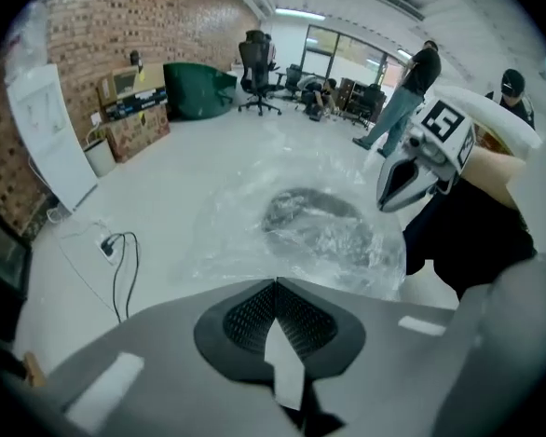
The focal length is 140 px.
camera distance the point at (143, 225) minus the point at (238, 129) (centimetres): -78
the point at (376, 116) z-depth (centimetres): 280
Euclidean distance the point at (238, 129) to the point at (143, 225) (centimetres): 126
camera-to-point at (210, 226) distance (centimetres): 56
